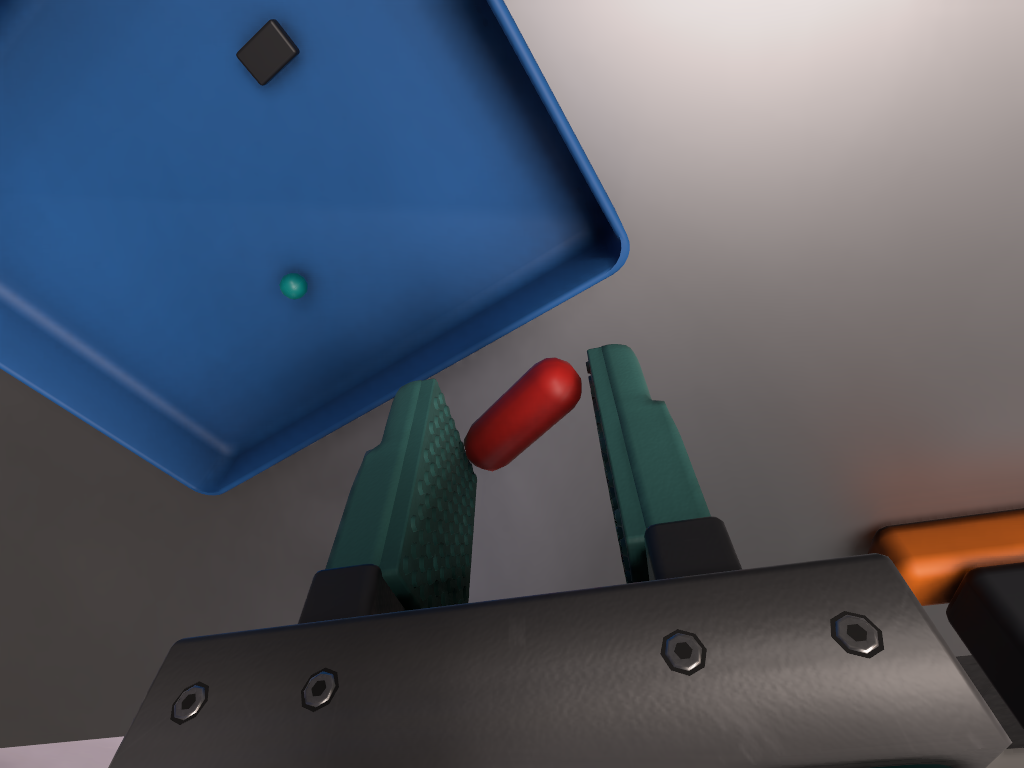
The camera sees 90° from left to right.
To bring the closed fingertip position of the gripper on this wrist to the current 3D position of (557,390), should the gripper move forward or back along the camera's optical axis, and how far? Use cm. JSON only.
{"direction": "back", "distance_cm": 2.1}

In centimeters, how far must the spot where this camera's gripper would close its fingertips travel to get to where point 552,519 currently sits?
17.9

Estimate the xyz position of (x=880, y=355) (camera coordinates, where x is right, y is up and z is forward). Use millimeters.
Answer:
(162, 13, 225)

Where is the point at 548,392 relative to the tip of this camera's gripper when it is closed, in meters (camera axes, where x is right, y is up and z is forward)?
(0.004, 0.008, -0.021)

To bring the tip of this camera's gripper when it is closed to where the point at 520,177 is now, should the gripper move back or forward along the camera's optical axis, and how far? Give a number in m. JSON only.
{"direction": "forward", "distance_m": 0.044}

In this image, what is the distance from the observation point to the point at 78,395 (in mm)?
208

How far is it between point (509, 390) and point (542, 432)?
0.49 inches

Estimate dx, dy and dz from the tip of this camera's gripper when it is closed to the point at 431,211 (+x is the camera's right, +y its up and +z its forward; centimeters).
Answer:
(-3.2, 7.1, 5.1)

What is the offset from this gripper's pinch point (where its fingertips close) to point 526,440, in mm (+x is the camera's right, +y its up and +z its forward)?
(0, -4, -13)

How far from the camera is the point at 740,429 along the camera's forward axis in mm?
252

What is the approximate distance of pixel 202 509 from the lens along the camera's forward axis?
11.40 inches

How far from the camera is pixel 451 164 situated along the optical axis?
172mm

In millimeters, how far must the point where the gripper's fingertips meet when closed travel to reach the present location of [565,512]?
175

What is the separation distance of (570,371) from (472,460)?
1.29 inches

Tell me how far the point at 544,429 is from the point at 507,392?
0.01 metres

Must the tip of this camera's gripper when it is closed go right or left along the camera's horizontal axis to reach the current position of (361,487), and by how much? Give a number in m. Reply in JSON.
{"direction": "left", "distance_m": 0.032}

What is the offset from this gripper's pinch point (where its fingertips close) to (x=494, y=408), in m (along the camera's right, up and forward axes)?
(-0.008, 0.004, -0.012)

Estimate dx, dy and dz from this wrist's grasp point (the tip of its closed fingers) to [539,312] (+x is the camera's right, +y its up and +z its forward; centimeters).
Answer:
(0.6, 3.4, 4.6)

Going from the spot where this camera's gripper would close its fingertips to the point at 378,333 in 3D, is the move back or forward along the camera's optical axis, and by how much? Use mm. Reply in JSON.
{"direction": "forward", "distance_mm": 83}

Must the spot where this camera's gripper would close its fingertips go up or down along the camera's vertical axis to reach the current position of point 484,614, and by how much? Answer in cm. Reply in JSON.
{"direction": "down", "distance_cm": 2.0}
